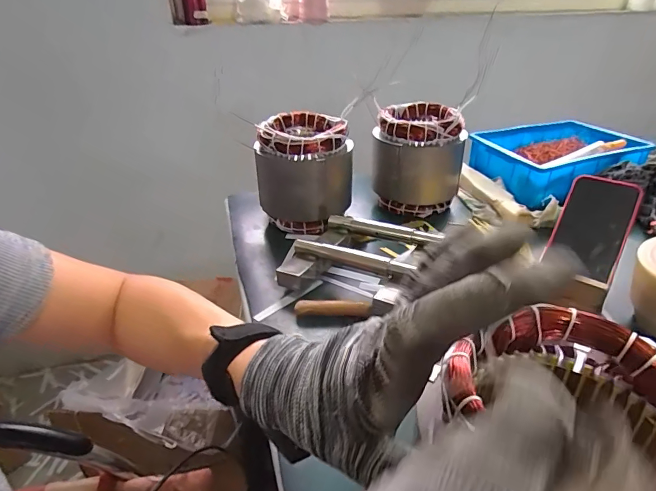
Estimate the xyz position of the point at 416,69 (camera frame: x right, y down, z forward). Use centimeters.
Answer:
(23.5, -47.0, 111.9)

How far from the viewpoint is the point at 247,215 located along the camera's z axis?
2.676ft

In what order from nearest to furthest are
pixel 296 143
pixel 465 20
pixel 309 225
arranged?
pixel 296 143
pixel 309 225
pixel 465 20

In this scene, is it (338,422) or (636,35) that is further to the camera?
(636,35)

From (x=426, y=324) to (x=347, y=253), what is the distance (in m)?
0.380

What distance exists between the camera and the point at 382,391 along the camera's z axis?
18.8 centimetres

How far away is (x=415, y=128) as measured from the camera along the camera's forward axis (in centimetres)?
65.0

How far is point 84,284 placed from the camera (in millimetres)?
356

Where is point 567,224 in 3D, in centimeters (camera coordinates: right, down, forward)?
(52.6, -4.6, 91.9)

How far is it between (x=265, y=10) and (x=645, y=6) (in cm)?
120.3

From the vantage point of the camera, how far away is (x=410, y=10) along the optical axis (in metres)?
1.191

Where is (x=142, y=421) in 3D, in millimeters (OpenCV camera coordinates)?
(-313, 297, 708)

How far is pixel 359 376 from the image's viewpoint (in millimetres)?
196

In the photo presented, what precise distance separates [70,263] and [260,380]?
21.9cm

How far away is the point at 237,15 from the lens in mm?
1038

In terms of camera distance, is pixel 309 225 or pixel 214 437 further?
pixel 214 437

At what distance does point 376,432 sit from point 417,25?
113.8cm

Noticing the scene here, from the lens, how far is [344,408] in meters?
0.203

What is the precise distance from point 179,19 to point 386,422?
1132 millimetres

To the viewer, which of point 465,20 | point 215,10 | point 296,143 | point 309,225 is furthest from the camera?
point 465,20

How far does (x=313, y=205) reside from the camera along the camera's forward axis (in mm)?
665

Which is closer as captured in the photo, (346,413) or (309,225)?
(346,413)

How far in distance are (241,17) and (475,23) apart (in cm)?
62.6
